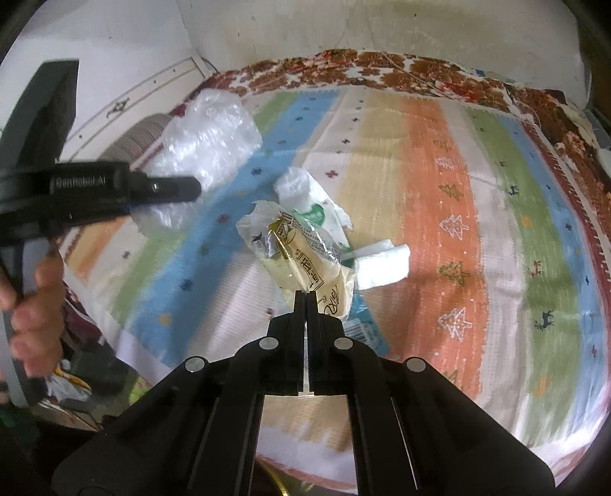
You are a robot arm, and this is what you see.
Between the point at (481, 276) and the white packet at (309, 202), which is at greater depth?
The white packet at (309, 202).
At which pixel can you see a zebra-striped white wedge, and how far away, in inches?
Zebra-striped white wedge not found.
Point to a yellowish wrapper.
(305, 263)
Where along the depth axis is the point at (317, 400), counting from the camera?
7.0 in.
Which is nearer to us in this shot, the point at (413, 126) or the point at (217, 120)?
The point at (217, 120).
